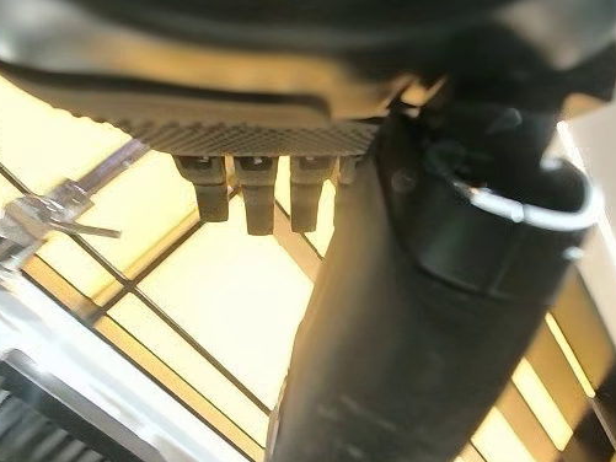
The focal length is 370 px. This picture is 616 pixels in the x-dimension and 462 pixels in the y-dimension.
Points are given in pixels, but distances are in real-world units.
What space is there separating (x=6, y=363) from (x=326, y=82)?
0.376 m

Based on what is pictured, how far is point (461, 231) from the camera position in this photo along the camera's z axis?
51 millimetres

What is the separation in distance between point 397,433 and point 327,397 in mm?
14

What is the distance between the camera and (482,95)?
5.5cm

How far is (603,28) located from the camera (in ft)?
0.162

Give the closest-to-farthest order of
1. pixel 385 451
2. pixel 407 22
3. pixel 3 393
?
pixel 407 22 → pixel 385 451 → pixel 3 393

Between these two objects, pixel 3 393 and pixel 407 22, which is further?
pixel 3 393

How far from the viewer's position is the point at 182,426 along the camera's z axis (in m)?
0.413

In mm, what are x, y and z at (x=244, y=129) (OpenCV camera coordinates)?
(-12, -18, 69)

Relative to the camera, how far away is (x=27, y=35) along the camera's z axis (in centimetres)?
4.5

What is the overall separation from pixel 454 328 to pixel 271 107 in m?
0.044

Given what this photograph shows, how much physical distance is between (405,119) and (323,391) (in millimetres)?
51

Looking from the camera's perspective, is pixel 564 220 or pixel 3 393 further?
pixel 3 393

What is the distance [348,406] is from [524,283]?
0.125 feet

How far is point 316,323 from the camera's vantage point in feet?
0.235

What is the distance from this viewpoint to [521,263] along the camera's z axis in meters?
0.052

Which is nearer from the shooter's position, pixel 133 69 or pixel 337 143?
pixel 133 69

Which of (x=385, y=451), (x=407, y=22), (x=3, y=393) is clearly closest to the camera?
(x=407, y=22)

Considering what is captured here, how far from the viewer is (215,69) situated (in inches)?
2.01

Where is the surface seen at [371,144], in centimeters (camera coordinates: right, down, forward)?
(1.0, -1.4, 6.2)

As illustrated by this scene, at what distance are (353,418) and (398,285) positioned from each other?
0.031m

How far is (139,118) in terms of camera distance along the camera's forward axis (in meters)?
0.064

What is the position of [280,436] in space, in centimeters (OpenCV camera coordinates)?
(-0.6, 4.9, 8.6)
